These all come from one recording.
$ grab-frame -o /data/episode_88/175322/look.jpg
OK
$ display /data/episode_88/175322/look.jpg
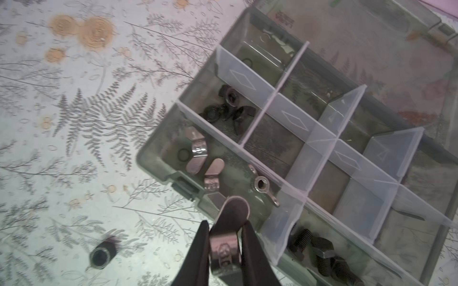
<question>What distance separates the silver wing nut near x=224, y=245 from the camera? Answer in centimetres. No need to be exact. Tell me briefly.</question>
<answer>Roughly 8 centimetres from the viewpoint.</answer>
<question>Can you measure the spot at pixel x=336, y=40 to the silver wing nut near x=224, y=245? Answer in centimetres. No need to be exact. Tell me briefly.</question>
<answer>It comes to 29 centimetres.</answer>
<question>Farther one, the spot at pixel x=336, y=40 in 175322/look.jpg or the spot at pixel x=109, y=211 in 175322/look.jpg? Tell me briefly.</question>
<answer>The more distant is the spot at pixel x=336, y=40 in 175322/look.jpg.</answer>
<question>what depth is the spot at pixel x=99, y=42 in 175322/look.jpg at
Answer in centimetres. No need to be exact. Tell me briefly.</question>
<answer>Roughly 21 centimetres from the viewpoint.</answer>
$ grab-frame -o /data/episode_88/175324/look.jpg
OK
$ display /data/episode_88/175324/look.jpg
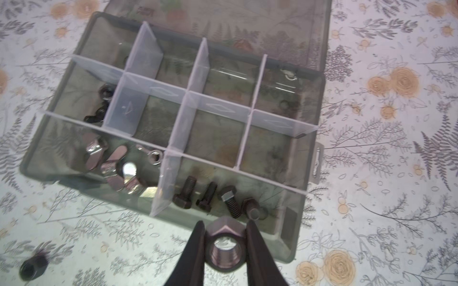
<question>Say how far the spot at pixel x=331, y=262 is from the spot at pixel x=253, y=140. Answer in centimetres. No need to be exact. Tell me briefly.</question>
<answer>Best guess: 17 centimetres.</answer>
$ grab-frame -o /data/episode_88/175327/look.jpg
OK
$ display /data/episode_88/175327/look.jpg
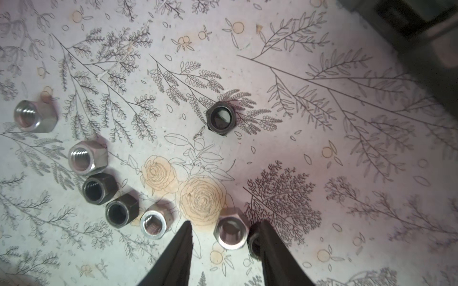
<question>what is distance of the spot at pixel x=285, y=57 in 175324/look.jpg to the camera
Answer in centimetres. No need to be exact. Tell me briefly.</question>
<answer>Somewhere near 25 centimetres.</answer>
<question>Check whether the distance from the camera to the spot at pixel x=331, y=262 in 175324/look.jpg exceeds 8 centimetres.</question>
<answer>Yes.</answer>
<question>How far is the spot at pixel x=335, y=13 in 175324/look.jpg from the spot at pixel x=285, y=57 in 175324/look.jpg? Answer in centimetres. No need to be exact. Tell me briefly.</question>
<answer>11 centimetres</answer>
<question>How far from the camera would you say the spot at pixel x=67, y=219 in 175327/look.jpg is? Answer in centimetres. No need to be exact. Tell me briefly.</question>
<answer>The spot at pixel x=67, y=219 in 175327/look.jpg sits about 14 centimetres away.</answer>
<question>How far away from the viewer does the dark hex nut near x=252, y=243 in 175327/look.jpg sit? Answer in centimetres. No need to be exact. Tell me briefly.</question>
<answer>It's roughly 11 centimetres from the lens.</answer>
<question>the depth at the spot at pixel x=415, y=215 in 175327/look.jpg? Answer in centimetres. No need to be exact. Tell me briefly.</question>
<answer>About 11 centimetres.</answer>
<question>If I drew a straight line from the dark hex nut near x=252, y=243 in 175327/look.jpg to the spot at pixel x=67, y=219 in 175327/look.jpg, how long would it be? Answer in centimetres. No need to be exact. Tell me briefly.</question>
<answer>About 16 centimetres, straight-line.</answer>
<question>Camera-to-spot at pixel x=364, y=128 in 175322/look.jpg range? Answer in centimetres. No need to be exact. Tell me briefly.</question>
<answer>The spot at pixel x=364, y=128 in 175322/look.jpg sits about 22 centimetres away.</answer>
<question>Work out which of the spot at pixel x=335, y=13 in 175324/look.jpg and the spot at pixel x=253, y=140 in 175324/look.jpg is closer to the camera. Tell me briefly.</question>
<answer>It's the spot at pixel x=253, y=140 in 175324/look.jpg.</answer>
